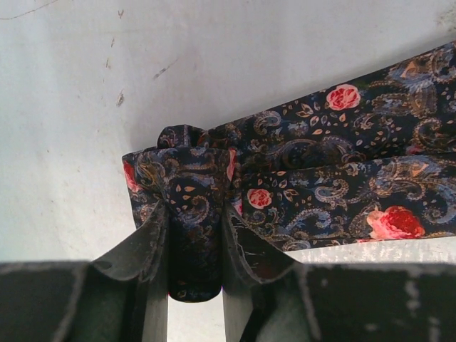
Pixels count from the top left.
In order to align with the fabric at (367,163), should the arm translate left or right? right
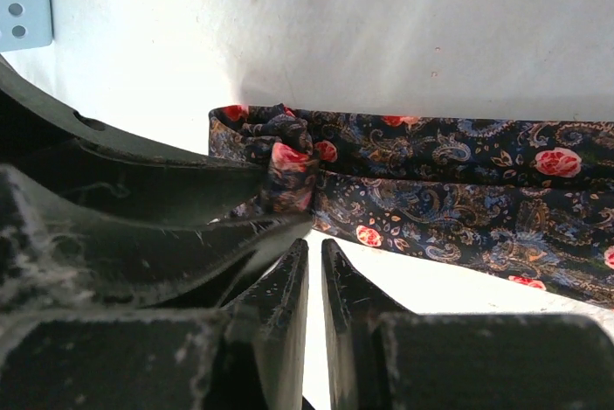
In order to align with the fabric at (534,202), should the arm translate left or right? right
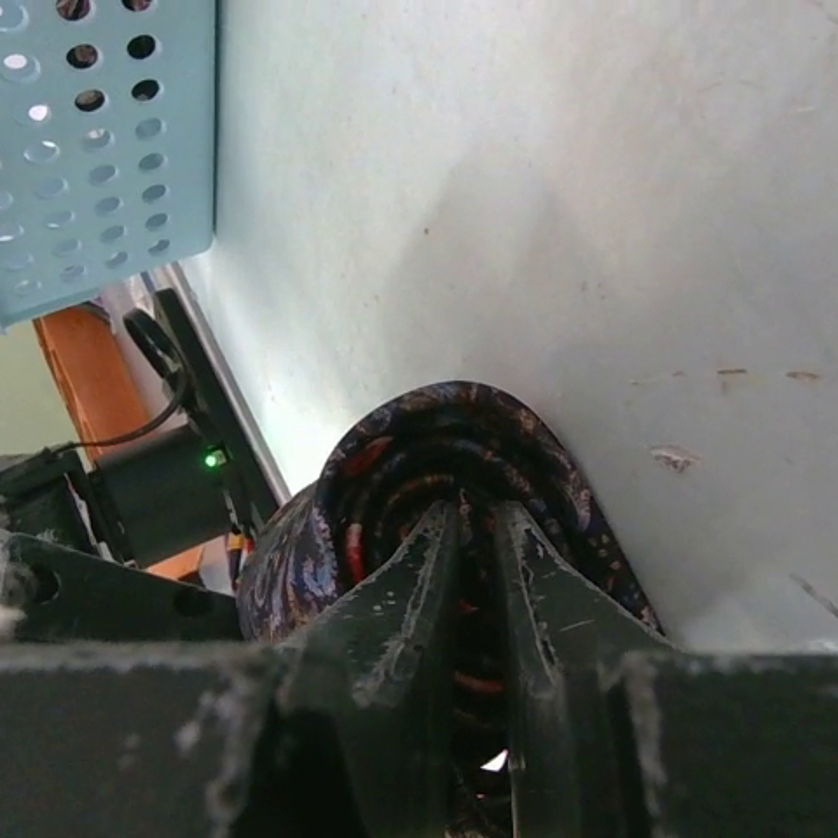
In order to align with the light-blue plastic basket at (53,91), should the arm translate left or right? left
